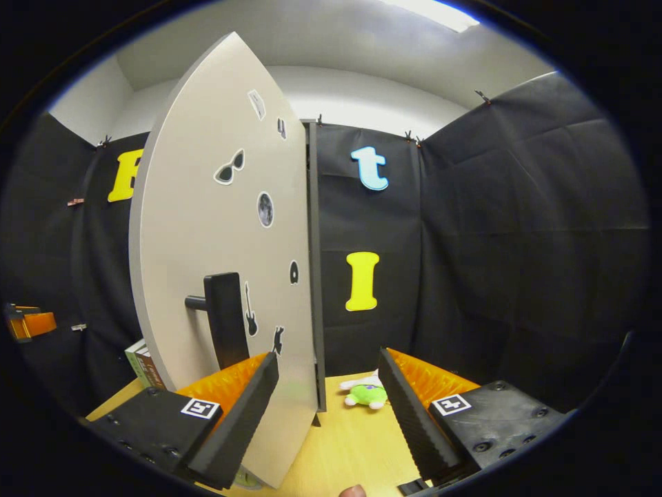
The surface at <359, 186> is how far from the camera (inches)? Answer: 35.8
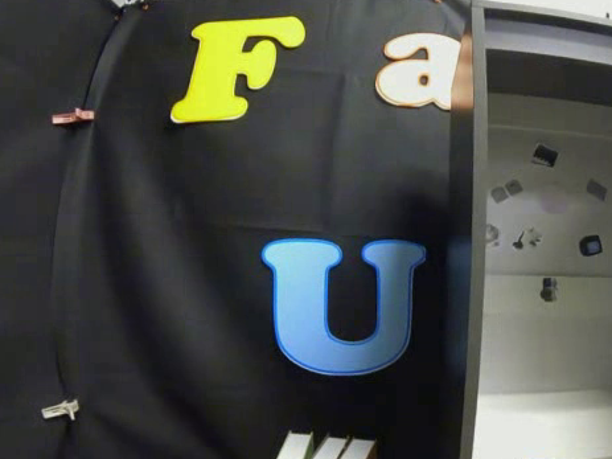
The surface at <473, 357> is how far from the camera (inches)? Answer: 15.9
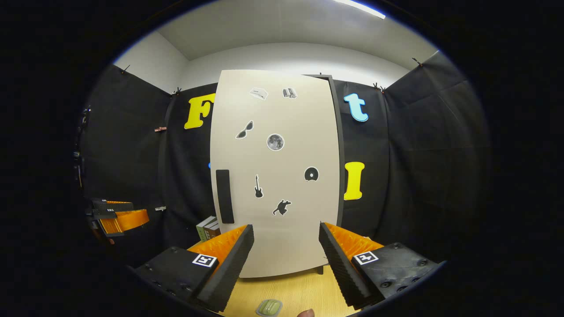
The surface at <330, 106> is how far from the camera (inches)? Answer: 14.5
